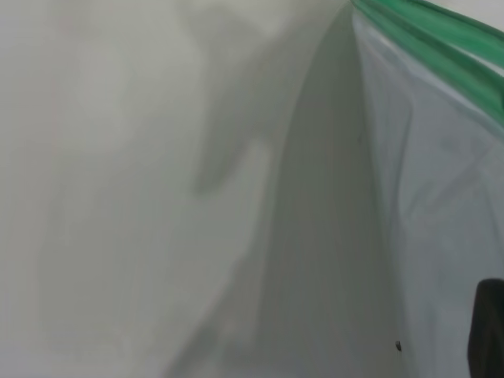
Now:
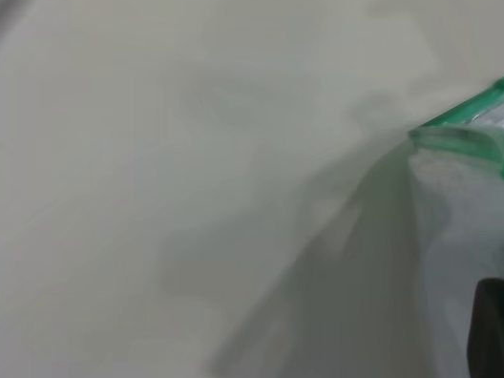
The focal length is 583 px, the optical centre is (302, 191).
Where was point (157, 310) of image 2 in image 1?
out of view
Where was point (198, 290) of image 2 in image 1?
out of view
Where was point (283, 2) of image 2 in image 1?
out of view
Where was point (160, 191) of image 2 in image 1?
out of view
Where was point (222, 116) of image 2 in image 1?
out of view
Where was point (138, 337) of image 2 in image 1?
out of view
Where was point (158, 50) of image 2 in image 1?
out of view
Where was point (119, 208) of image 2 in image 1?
out of view
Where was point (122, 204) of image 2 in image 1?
out of view
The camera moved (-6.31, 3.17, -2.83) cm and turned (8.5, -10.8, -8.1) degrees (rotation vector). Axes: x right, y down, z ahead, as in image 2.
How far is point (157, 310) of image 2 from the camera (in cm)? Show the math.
Same point in image 1: out of view, so can't triangulate
Depth ≈ 22.6 cm
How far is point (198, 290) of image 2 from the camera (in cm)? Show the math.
Same point in image 1: out of view, so can't triangulate
Depth ≈ 23.2 cm
